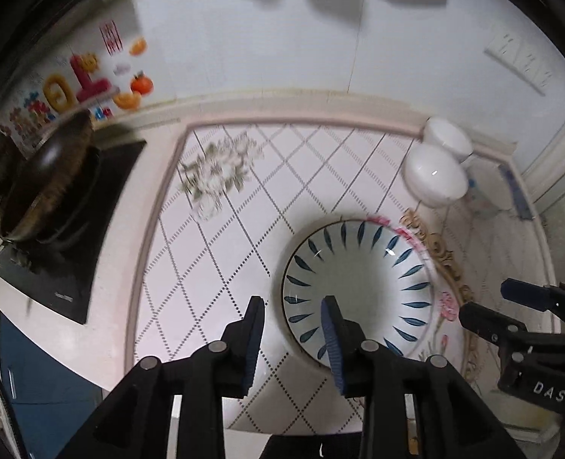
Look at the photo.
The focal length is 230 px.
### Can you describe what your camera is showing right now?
I'm looking down at a light kitchen surface covered with a diamond-patterned mat, with a white plate with dark blue leaf-like marks around its rim resting on it. A dark wok sits on a black stove at the left, and some white bowls are at the upper right. Black gripper parts reach in from the bottom and the right.

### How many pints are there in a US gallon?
There are eight pints in a US gallon.

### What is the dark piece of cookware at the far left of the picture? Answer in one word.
Wok

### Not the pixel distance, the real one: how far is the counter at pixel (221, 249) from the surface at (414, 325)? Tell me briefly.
Roughly 270 millimetres.

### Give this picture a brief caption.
Robot grippers near a patterned plate in a kitchen

